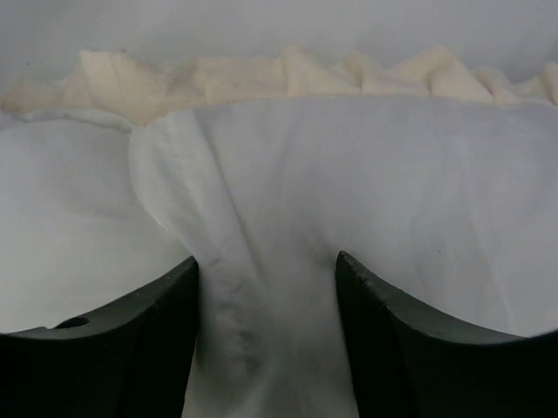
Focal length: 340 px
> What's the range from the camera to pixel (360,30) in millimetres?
335 mm
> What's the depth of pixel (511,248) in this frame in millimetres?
163 mm
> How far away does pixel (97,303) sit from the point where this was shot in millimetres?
127 mm
